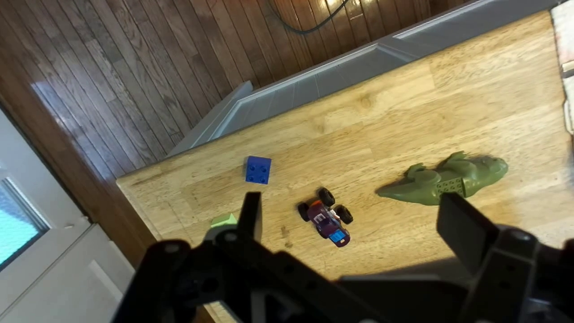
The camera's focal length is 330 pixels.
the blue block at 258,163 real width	3 cm
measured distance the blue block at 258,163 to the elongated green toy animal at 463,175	26 cm
